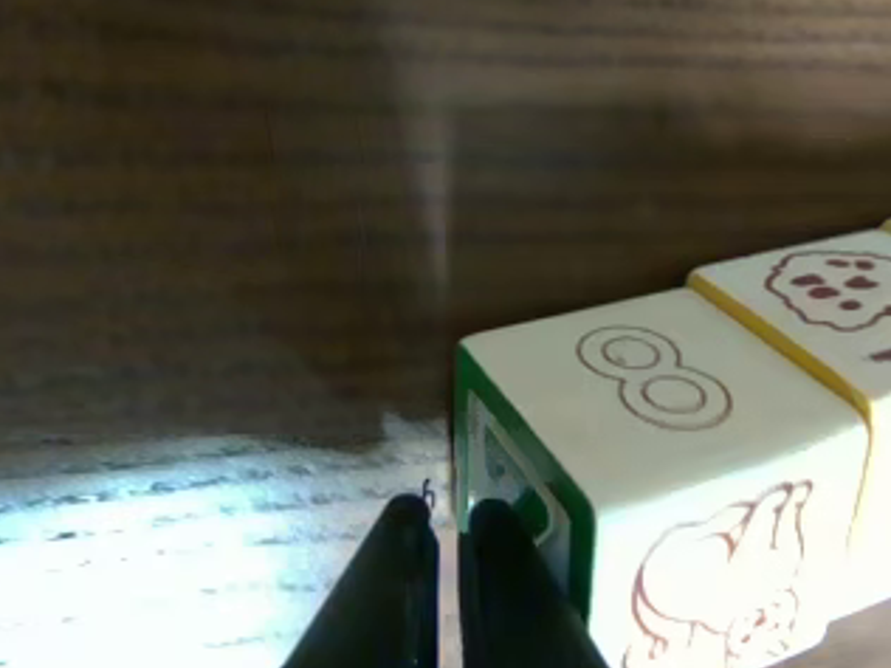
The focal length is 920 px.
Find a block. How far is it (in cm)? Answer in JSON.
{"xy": [666, 449], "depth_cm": 8.5}
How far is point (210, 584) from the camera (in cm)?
10.2
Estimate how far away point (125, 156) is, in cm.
8.3
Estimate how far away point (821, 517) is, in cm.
9.0
